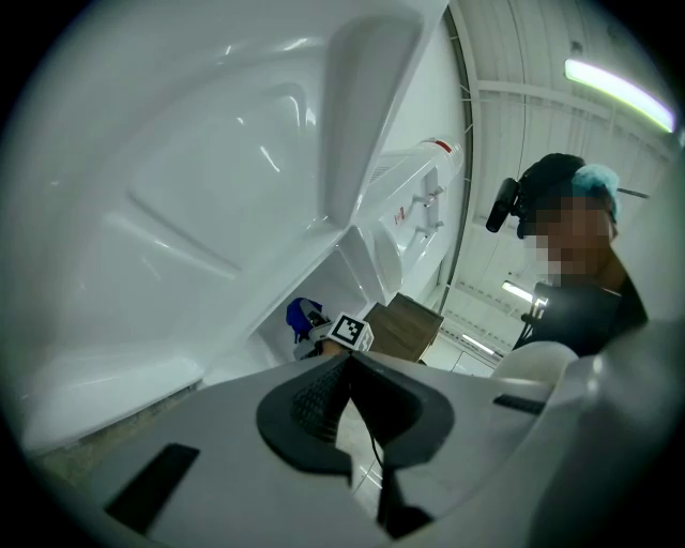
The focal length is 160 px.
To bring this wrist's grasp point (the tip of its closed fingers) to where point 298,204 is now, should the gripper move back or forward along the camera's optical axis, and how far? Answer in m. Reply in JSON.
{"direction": "forward", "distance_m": 0.050}

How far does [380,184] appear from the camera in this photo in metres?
0.32

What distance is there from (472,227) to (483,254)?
558 millimetres

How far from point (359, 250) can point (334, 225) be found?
79 millimetres

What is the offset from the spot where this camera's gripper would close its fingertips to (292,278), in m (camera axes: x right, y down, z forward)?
(-0.078, -0.046, 0.101)

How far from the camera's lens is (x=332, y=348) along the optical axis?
30.4 centimetres

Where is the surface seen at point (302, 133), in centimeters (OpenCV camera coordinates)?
(-3.2, -10.5, 9.6)

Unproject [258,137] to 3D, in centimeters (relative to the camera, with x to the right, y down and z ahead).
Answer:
(-5.4, -8.5, 7.6)

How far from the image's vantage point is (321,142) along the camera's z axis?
114mm

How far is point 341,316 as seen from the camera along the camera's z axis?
0.34 metres

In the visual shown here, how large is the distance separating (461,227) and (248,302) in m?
3.09

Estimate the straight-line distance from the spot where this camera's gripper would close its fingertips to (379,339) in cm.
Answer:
99.1

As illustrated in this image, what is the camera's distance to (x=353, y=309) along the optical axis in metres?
0.43

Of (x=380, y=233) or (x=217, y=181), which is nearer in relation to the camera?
(x=217, y=181)

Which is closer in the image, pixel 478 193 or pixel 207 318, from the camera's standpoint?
pixel 207 318

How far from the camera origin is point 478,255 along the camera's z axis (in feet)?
7.94

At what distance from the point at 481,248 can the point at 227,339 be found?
3346 mm

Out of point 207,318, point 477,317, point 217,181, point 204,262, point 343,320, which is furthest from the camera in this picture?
point 477,317

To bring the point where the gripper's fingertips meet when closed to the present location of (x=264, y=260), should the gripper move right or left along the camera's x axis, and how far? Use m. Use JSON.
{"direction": "left", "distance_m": 0.099}

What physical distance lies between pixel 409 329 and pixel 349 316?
2.612 ft

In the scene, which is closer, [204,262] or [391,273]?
[204,262]

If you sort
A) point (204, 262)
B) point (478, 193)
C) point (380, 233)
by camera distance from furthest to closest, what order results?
point (478, 193) → point (380, 233) → point (204, 262)

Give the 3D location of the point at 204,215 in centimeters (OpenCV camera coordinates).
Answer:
(-9.4, -3.9, 8.5)

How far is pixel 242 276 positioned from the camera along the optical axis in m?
0.16

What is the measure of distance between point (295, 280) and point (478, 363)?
5.24m

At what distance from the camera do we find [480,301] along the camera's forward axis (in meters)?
2.94

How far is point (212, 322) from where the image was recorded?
0.494 ft
